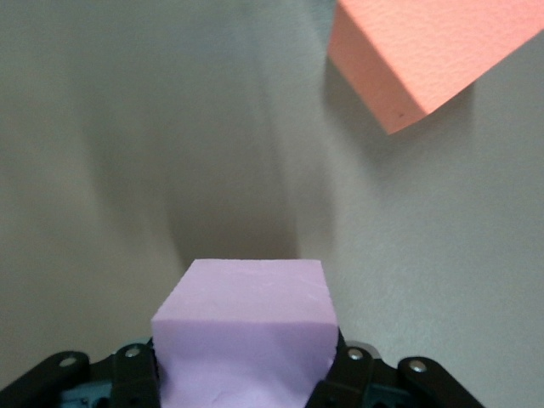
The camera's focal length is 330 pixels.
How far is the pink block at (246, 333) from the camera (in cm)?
10.8
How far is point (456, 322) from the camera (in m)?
0.198
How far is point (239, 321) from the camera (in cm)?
10.7
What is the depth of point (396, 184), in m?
0.193
